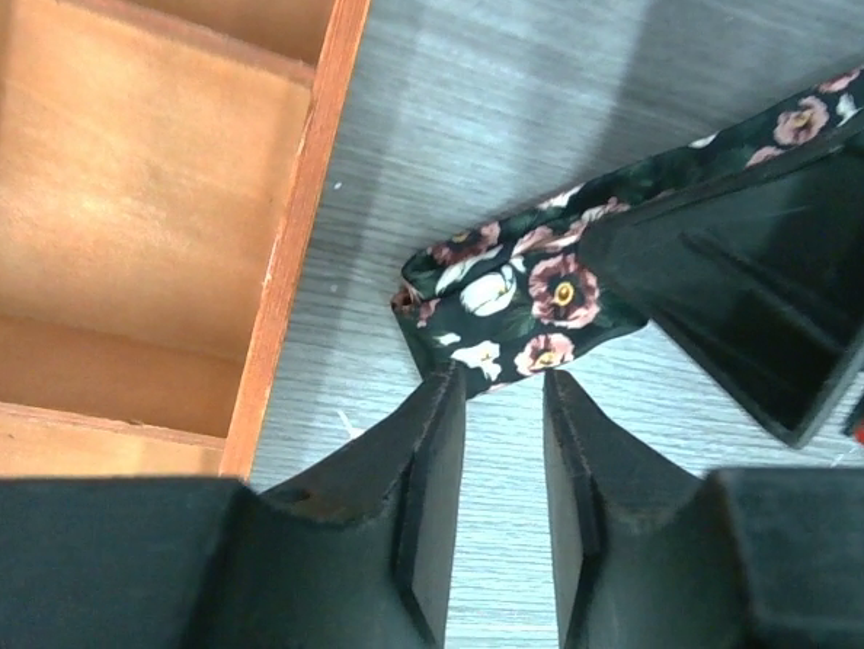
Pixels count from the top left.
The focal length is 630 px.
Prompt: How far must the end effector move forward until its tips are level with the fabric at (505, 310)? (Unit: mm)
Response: Looks like 34mm.

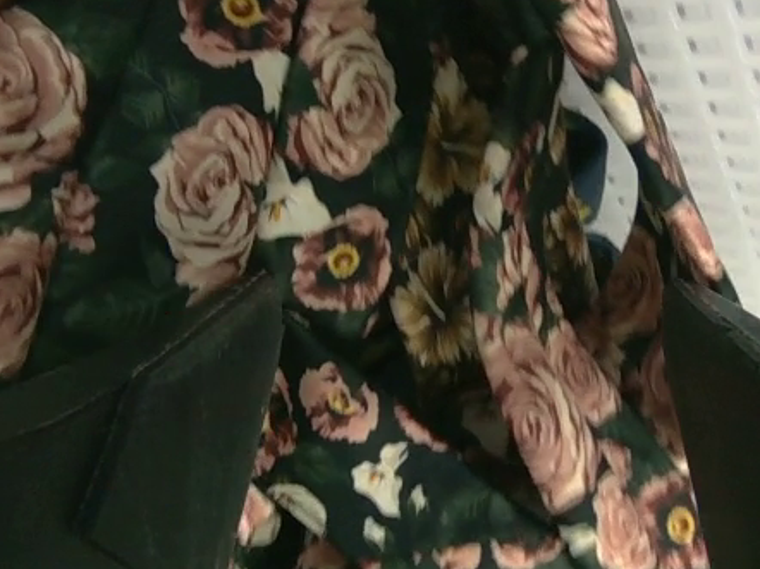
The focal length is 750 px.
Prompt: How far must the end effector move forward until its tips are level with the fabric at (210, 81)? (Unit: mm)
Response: Looks like 25mm.

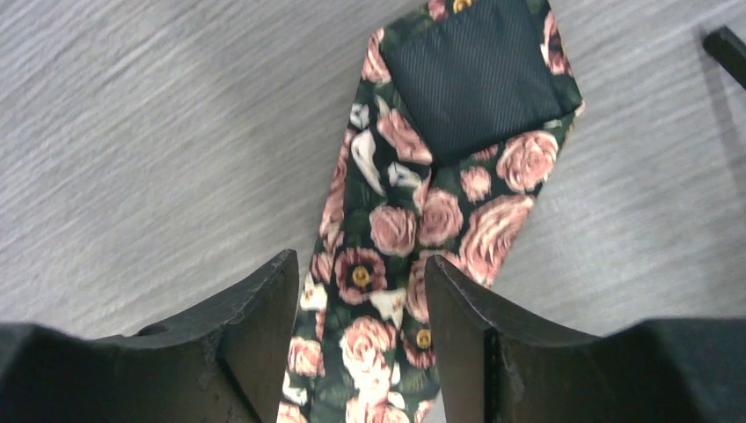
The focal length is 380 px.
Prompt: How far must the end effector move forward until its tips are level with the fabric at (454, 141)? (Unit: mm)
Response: Looks like 30mm.

